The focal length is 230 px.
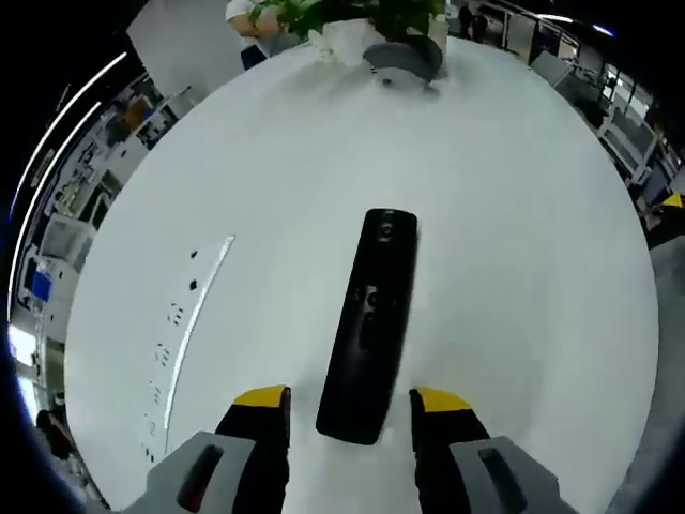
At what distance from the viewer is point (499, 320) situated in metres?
0.134

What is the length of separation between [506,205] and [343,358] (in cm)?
19.0

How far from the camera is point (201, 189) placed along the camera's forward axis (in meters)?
0.226

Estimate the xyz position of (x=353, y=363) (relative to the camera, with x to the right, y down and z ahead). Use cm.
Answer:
(0.0, 5.1, 12.3)

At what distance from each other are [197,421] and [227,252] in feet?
0.507

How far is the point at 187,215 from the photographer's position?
0.693ft

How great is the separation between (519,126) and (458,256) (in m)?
0.275

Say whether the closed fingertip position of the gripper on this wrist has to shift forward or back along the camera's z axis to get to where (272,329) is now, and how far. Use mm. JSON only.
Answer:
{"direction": "forward", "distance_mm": 26}

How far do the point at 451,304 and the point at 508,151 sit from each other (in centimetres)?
21.2

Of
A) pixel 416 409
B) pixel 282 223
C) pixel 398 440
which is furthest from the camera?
pixel 282 223

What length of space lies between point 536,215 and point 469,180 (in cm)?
7.7

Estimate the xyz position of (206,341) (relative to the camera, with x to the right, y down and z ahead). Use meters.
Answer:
(-0.121, 0.054, 0.152)

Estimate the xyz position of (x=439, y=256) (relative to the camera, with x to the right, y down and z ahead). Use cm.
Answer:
(6.3, -1.3, 15.7)

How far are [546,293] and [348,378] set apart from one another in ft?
0.548

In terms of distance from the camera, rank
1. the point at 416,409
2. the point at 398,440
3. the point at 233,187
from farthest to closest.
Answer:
1. the point at 233,187
2. the point at 398,440
3. the point at 416,409

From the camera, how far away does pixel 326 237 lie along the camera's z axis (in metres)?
0.173

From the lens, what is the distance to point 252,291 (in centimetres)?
16.3

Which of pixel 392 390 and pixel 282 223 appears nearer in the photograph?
pixel 392 390

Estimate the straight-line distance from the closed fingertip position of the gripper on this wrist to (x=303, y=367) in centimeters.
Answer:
3.6

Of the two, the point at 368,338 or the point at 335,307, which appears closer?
the point at 368,338

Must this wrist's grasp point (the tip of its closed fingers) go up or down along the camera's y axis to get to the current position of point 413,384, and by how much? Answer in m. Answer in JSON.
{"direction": "down", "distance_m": 0.019}

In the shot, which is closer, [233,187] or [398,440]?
[398,440]

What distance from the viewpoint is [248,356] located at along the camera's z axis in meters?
0.145

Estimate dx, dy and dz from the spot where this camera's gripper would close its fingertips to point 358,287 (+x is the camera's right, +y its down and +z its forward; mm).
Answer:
(5, -43, 16)

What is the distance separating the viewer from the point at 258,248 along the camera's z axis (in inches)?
6.97

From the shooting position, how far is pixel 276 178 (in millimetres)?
208

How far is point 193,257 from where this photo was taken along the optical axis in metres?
0.185
